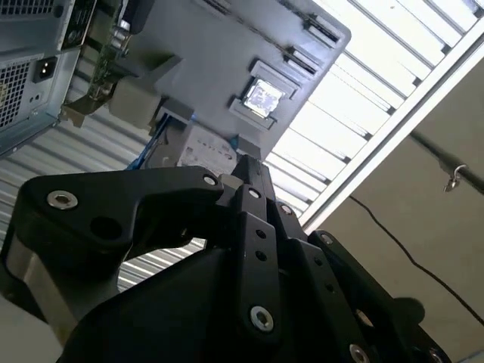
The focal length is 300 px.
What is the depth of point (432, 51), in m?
0.32
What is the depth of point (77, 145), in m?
0.38
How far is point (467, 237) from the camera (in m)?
1.52
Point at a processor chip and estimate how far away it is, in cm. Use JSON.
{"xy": [262, 98], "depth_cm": 33.0}
